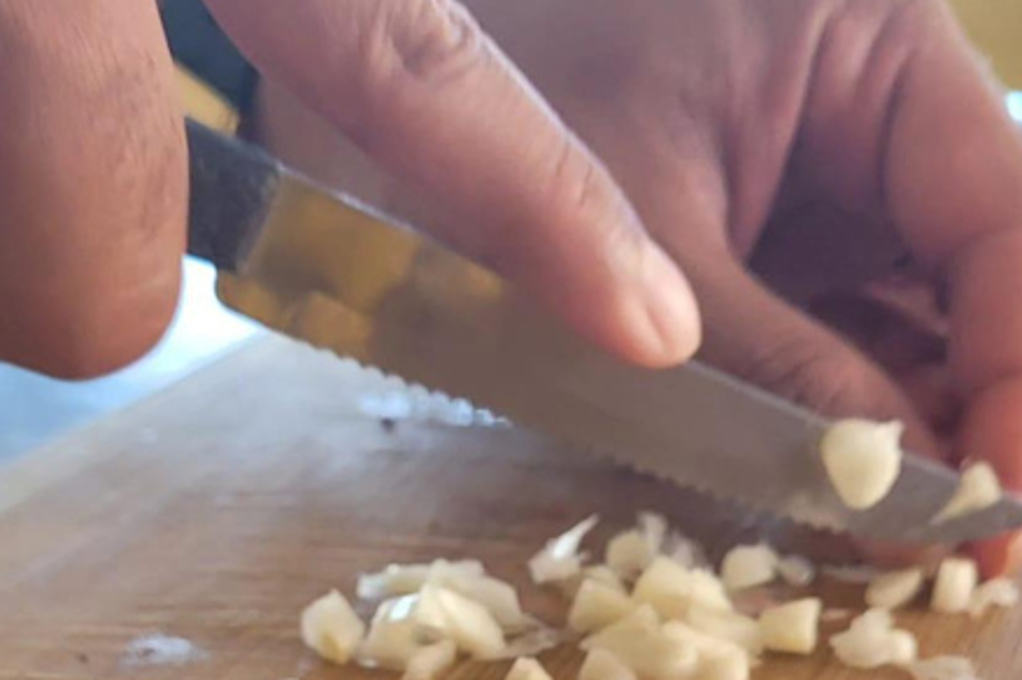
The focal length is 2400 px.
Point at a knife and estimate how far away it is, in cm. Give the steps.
Position in the image: (522, 352)
Edge pixels: (194, 206), (1018, 527)
Apparent size = √((1018 - 194)² + (527 - 206)²) = 884 px
Physical size ≈ 12.0 cm
Distance = focal length · physical size / apparent size = 2400 · 12.0 / 884 = 32.6 cm
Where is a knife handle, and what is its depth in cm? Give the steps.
Position in the image: (226, 196)
Edge pixels: (226, 136), (226, 268)
Apparent size = 268 - 136 = 132 px
Physical size ≈ 1.7 cm
Distance = focal length · physical size / apparent size = 2400 · 1.7 / 132 = 30.9 cm
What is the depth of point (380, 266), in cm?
31.5
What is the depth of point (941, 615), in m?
0.323
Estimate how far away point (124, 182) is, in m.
0.285
